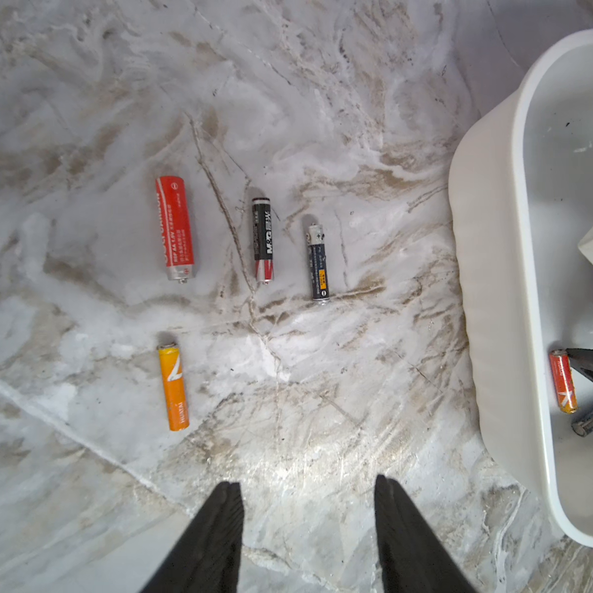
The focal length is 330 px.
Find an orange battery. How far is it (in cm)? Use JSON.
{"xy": [169, 353], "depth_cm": 17.3}
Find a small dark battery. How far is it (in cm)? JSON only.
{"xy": [314, 233], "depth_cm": 18.7}
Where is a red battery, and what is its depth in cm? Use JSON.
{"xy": [172, 200], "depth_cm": 16.4}
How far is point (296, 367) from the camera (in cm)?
19.9
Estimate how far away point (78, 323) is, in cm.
17.0
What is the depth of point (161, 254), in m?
0.176
